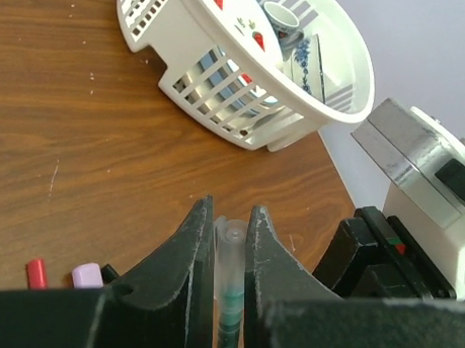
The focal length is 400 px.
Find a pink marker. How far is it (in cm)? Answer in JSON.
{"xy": [85, 275], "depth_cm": 33.8}
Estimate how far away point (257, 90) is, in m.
0.48
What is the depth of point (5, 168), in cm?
34.8
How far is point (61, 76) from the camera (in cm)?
43.0
